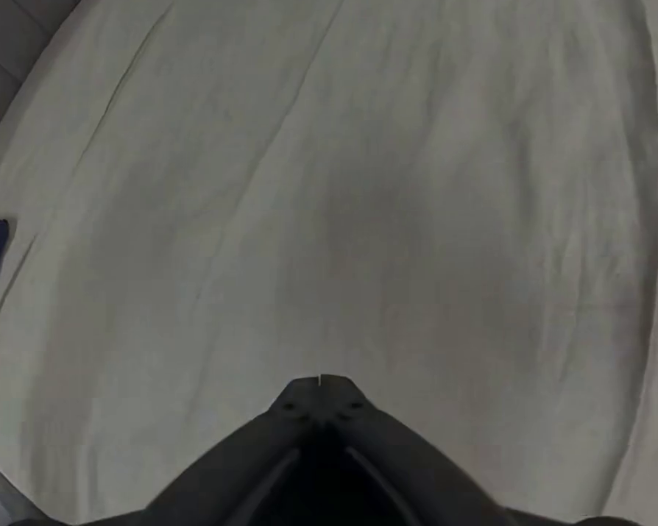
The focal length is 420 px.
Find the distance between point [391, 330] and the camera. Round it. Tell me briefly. Roughly 19 centimetres.
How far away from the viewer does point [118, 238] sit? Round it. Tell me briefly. Maybe 31 centimetres.
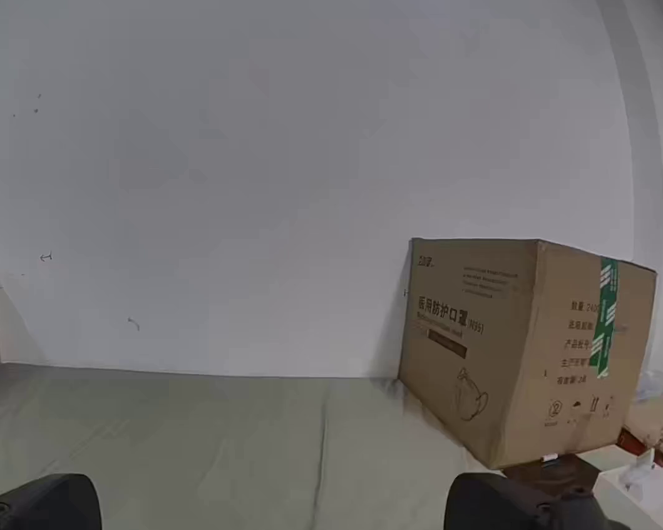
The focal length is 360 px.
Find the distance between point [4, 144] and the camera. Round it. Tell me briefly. Roughly 88 centimetres.
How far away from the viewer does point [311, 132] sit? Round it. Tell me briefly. Maybe 112 centimetres.
